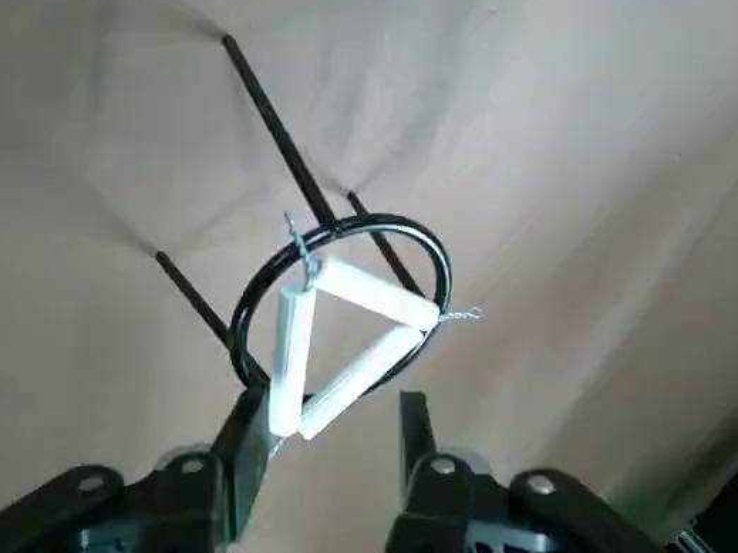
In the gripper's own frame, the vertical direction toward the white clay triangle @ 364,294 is up.
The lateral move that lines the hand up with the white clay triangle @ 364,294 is 8 mm to the right.
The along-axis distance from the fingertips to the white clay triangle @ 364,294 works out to 20 mm.
